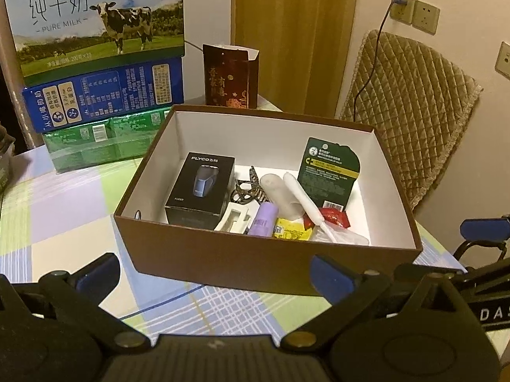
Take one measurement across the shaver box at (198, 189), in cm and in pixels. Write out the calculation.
Physical size ≈ 8.7 cm
Edges: (175, 181), (228, 200)
Size in the image = √((228 − 175)² + (200 − 181)²) = 56 px
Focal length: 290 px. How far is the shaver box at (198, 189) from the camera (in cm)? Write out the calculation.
Depth = focal length × physical size ÷ size in the image = 290 × 8.7 ÷ 56 = 45.1 cm
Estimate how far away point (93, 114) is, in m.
0.475
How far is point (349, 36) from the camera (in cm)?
87.7
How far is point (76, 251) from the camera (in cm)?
40.5
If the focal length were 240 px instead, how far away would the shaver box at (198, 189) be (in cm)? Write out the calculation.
Depth = focal length × physical size ÷ size in the image = 240 × 8.7 ÷ 56 = 37.3 cm
